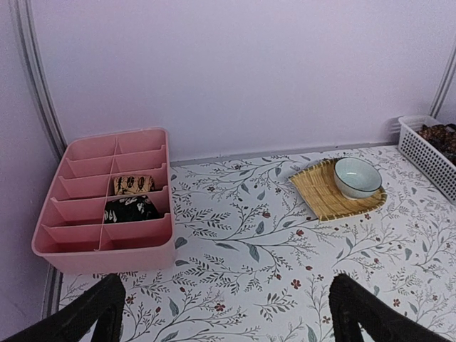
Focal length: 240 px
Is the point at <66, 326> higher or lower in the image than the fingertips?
The point at <66, 326> is lower in the image.
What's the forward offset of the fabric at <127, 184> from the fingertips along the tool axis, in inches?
For the fingertips to be even with the fabric at <127, 184>, the arm must advance 11.6in.
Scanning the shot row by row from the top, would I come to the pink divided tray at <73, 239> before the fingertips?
Yes.
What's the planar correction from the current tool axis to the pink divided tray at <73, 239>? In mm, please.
To center the pink divided tray at <73, 239> on the tool axis, the gripper moves 259mm left and 171mm down.
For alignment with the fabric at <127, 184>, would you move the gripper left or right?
Relative to the gripper, the fabric at <127, 184> is on the left.
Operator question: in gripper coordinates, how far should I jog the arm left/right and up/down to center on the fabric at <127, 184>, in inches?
To center the fabric at <127, 184> on the tool axis, the gripper moves 7.0in left and 4.6in down.
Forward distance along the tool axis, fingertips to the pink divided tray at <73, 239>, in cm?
Counting only the direction the gripper points, the pink divided tray at <73, 239> is ahead of the jaw tips by 19.7cm.
